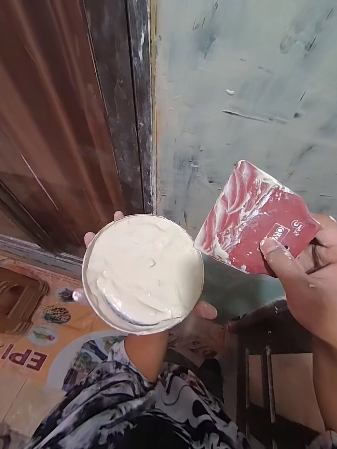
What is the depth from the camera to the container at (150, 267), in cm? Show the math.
Opposite edges: (81, 275), (204, 275)
Physical size across the view ~ 16.1 cm
Size in pixels = 204 - 81 = 123 px
Focal length ~ 170 px
Depth = focal length * physical size / size in pixels = 170 * 16.1 / 123 = 22.3 cm
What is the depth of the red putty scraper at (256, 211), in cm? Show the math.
Opposite edges: (215, 201), (303, 251)
Physical size across the view ~ 11.9 cm
Size in pixels = sqrt((303 - 215)**2 + (251 - 201)**2) = 101 px
Depth = focal length * physical size / size in pixels = 170 * 11.9 / 101 = 20.0 cm
